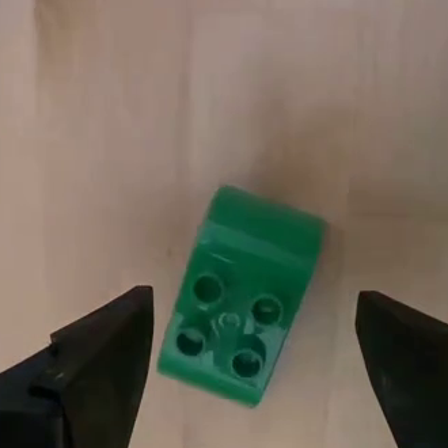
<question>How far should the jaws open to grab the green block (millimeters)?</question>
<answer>30 mm.</answer>
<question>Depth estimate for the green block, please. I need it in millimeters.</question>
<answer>112 mm.</answer>
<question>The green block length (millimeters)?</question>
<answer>55 mm.</answer>
